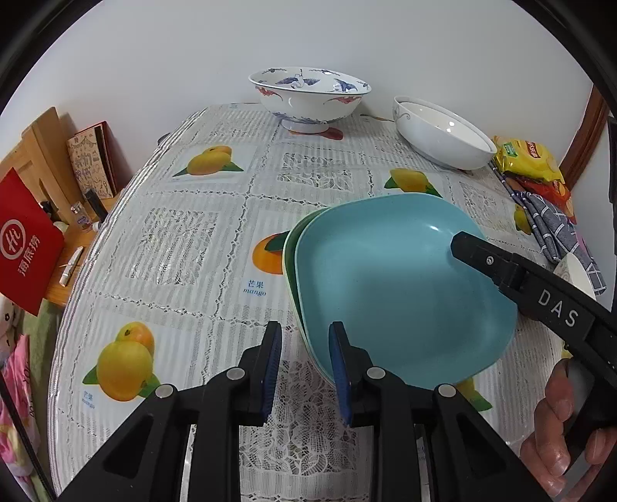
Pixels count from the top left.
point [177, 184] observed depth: 22.6 cm
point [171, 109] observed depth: 36.2 cm
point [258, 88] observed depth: 23.9 cm
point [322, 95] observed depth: 22.2 cm
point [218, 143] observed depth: 27.5 cm
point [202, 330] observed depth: 14.9 cm
